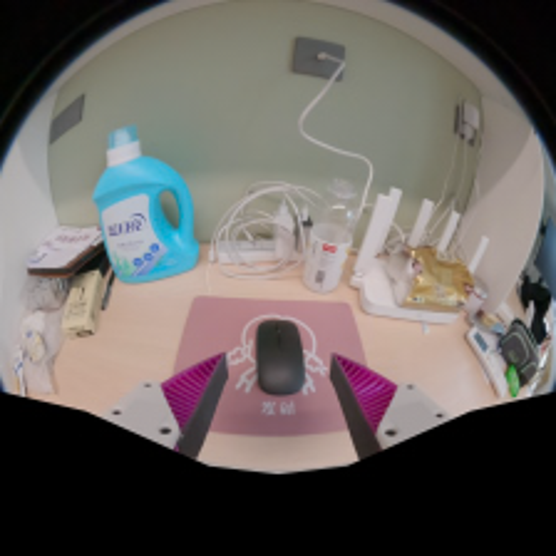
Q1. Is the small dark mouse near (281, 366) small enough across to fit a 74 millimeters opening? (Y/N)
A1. Y

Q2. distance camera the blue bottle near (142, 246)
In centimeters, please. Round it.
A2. 31 centimeters or so.

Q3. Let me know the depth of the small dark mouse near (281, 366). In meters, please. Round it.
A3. Roughly 0.24 meters from the viewpoint.

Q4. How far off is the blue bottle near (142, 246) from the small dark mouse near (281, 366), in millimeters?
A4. Estimated: 283 millimeters.

